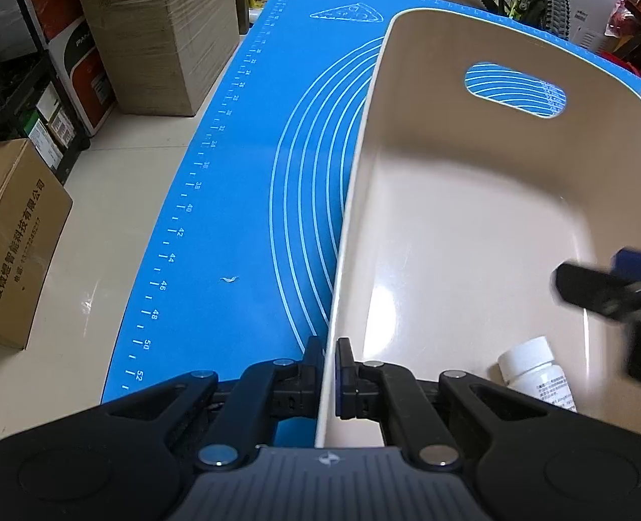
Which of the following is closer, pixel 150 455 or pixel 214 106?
pixel 150 455

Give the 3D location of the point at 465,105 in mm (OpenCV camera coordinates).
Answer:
(105, -113, 244)

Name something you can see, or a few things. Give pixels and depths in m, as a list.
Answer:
- beige bin (481, 209): 0.266 m
- blue mat (239, 209): 0.254 m

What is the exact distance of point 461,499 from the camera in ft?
0.15

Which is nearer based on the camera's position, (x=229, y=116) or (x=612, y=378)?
(x=612, y=378)

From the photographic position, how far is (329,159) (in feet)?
0.91

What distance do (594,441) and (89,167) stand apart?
42.61 inches

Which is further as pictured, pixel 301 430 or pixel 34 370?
pixel 34 370

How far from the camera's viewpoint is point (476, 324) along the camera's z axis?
22.5 centimetres

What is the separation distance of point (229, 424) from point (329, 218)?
0.650ft

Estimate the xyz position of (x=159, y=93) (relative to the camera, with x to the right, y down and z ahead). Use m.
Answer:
(-0.429, -0.439, 0.860)

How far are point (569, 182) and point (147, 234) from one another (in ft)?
2.58

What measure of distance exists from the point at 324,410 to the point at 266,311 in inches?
5.26

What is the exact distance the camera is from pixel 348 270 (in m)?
0.23

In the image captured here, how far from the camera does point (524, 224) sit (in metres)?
0.26

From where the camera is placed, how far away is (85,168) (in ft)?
2.79

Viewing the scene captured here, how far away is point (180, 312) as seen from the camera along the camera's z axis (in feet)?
0.72

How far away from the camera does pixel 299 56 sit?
340mm
